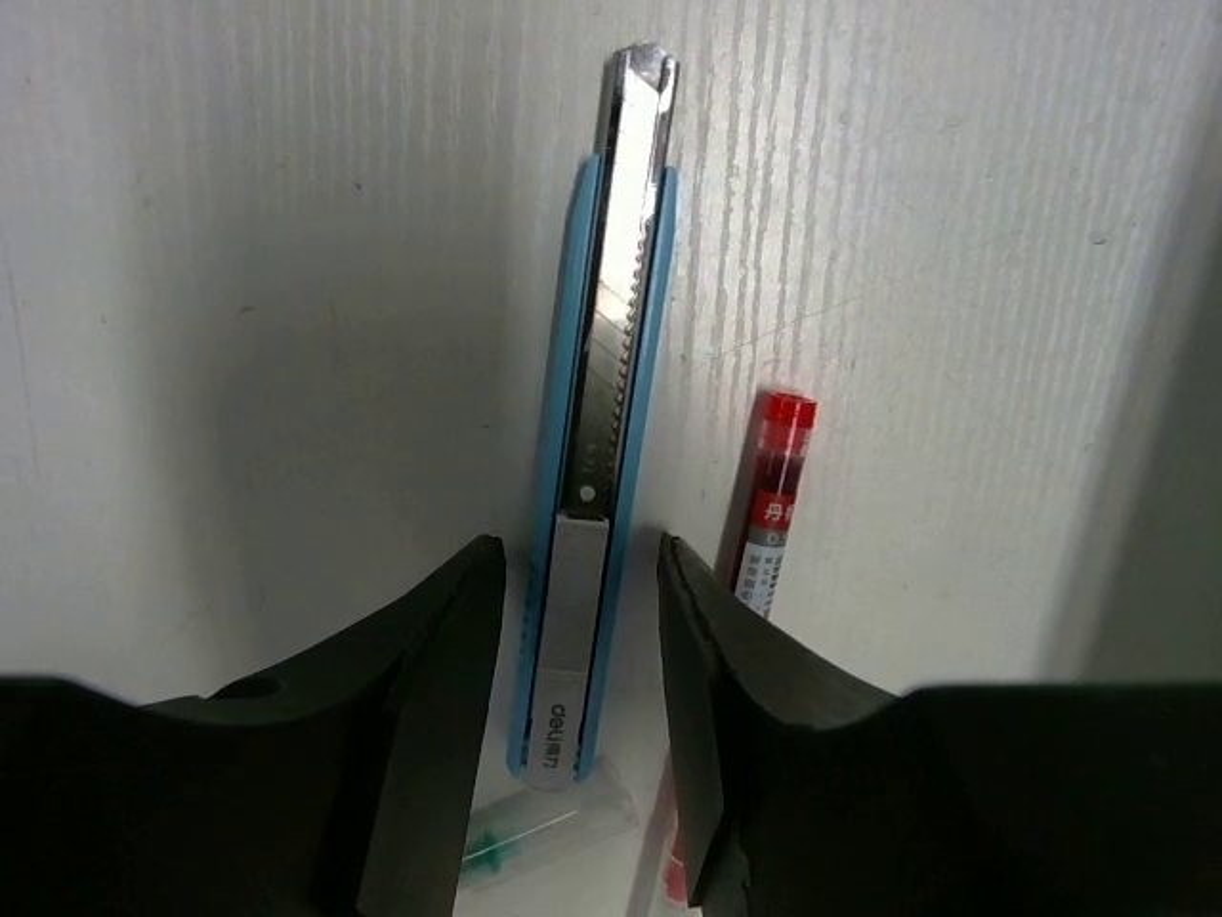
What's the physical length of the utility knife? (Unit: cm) 14.6 cm
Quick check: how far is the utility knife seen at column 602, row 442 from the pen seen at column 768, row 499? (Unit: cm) 3.3 cm
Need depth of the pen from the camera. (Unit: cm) 14.2 cm
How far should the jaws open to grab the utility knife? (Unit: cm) 1.9 cm
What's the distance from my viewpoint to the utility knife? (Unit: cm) 14.0 cm
